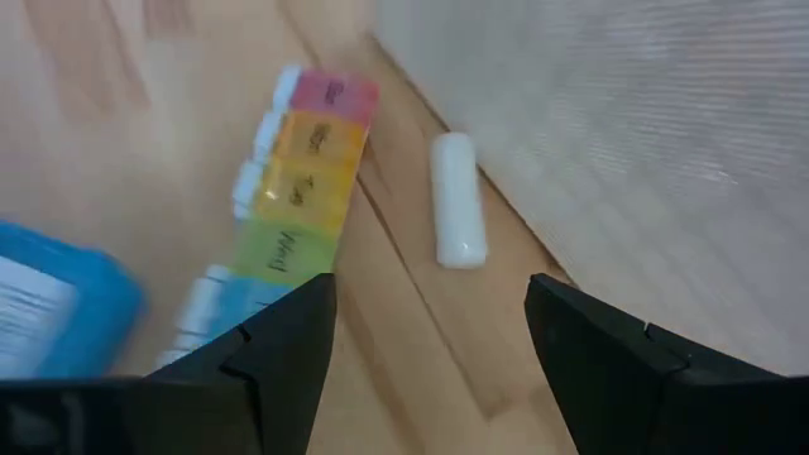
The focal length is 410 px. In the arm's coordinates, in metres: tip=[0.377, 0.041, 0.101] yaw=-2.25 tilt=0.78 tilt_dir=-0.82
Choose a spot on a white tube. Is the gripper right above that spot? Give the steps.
White tube: at (462, 247)
Spot straight below the gripper: (390, 350)
Gap right in the image ≈ 0.036 m
Gap up in the image ≈ 0.052 m
Image right, in the arm's axes = (cos(yaw), sin(yaw)) = (cos(-2.25), sin(-2.25)) = (-0.628, -0.778)
Image up, in the arm's axes = (-sin(yaw), cos(yaw)) = (0.778, -0.628)
Move = gap right × image right + gap up × image up = 0.036 × (-0.628, -0.778) + 0.052 × (0.778, -0.628) = (0.018, -0.061) m
Target = tip + move = (0.377, 0.041) + (0.018, -0.061) = (0.395, -0.020) m
Distance to move = √(0.018² + (-0.061)²) = 0.064 m
Lined up (within 0.02 m)? 0.064 ≥ 0.02, so no
